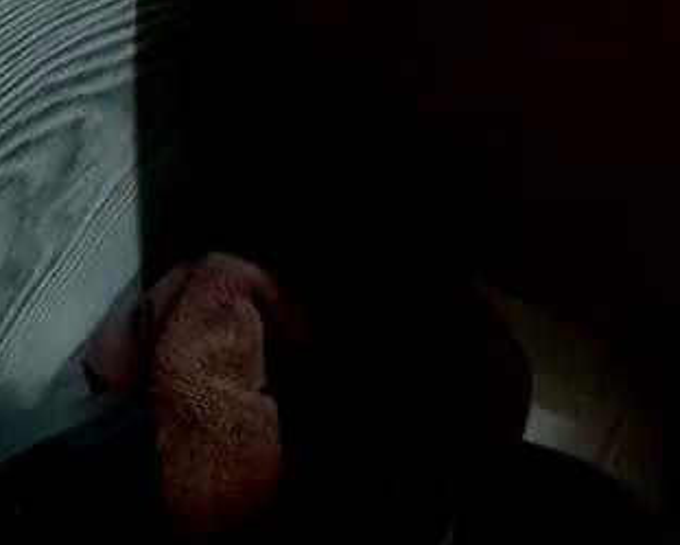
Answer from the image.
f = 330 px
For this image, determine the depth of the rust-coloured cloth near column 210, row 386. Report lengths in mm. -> 81 mm.
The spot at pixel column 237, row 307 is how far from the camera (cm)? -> 9.3 cm.
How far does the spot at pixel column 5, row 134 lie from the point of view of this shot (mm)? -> 39 mm.
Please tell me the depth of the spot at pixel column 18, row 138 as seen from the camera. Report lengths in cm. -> 4.2 cm.
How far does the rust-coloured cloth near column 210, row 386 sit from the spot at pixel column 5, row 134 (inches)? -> 3.1 in.
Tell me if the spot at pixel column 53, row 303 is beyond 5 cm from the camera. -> Yes.
